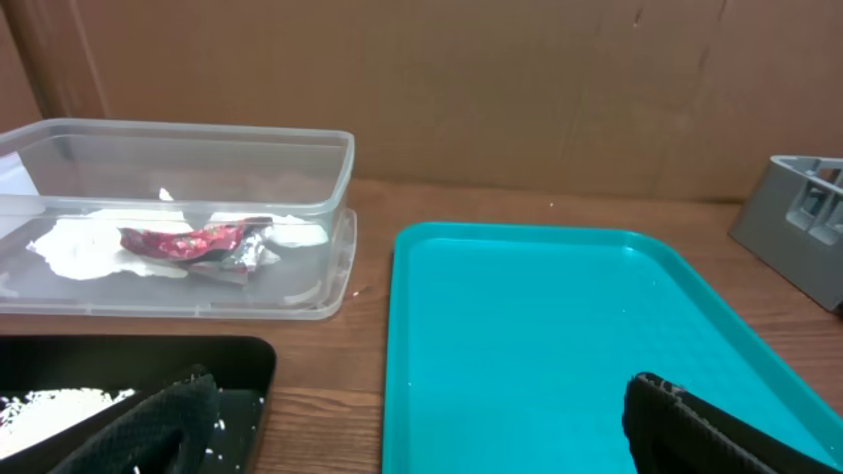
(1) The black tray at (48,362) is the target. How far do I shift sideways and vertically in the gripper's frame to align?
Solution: left by 9.4in; down by 4.6in
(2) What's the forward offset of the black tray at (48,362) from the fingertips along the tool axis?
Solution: 5.3in
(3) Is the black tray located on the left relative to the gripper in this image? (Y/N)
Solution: Y
